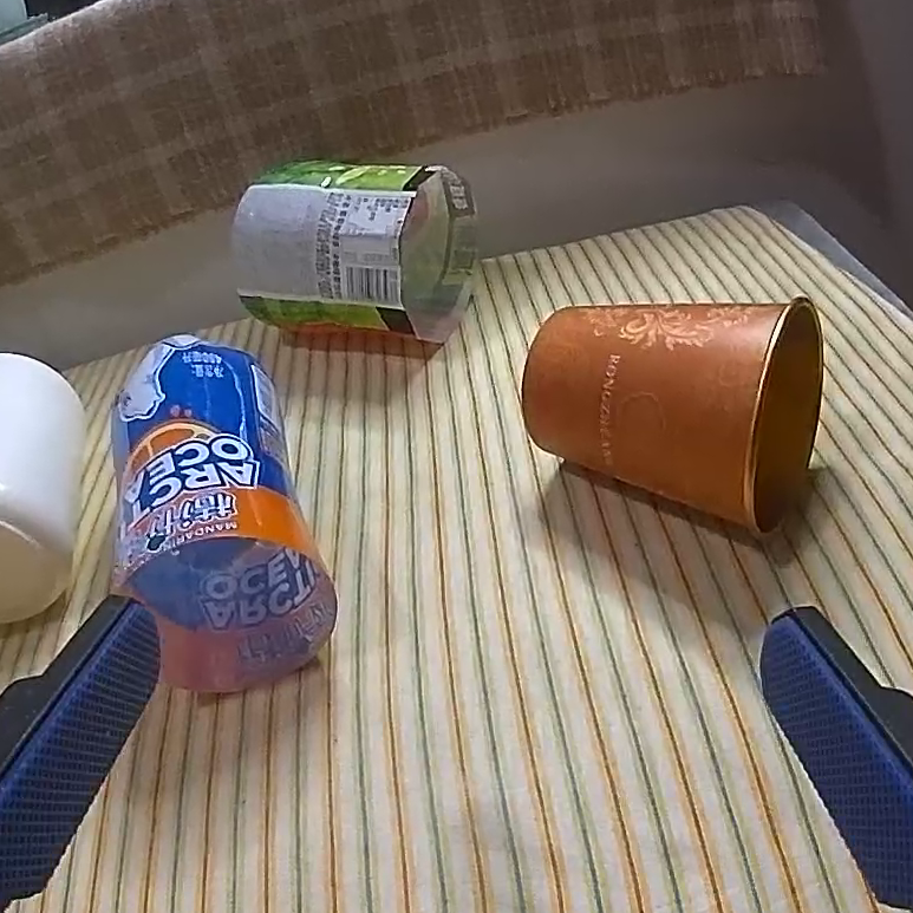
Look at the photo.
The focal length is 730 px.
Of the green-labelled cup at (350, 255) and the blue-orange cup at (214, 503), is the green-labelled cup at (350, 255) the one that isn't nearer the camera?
yes
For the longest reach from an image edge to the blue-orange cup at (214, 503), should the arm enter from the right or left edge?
right
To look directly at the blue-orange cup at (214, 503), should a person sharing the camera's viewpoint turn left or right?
left
